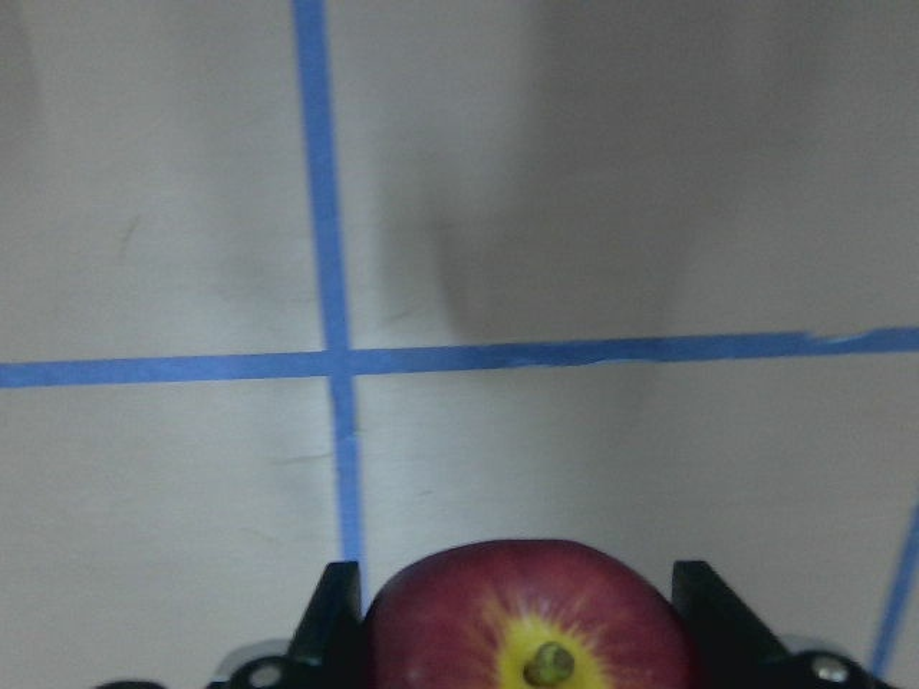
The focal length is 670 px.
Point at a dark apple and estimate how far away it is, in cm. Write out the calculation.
Location: (493, 613)
Edge pixels: (368, 614), (675, 614)
Span in pixels = 675 - 368 = 307 px
True span ≈ 6.2 cm
Depth = focal length * true span / span in pixels = 670 * 6.2 / 307 = 13.5 cm
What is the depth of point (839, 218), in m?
0.232
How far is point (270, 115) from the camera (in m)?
0.218
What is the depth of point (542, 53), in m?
0.211
